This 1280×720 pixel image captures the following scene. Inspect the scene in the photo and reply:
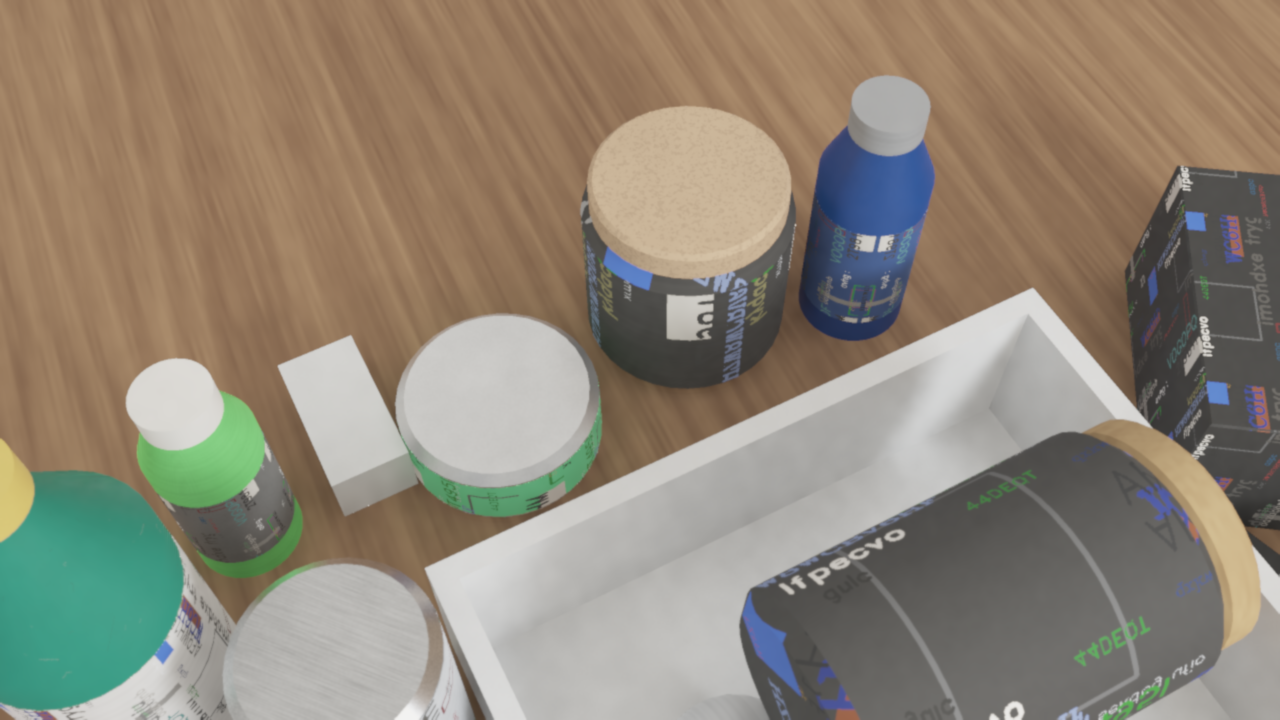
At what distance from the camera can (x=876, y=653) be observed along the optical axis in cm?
36.9

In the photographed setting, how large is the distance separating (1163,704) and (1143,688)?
0.123 meters

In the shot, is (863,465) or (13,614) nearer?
(13,614)

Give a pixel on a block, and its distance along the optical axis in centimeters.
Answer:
(349, 425), 54.1 centimeters

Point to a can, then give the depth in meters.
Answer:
(500,414), 0.534 meters

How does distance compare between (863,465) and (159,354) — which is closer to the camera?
(863,465)

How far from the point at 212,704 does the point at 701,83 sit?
0.399 metres

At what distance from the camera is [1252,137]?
660 millimetres

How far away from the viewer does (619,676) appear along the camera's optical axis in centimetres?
50.6

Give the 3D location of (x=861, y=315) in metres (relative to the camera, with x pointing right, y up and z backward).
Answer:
(0.098, 0.020, -0.577)

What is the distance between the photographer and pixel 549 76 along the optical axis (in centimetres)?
68.8

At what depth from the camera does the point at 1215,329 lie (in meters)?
0.505

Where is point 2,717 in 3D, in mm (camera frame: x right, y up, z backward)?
(-246, -138, -502)

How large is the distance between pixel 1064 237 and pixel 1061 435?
8.82 inches

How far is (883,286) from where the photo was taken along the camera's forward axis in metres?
0.561

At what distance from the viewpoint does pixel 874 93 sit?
50.3cm

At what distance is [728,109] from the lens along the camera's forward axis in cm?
67.4

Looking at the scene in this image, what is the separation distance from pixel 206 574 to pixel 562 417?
160mm
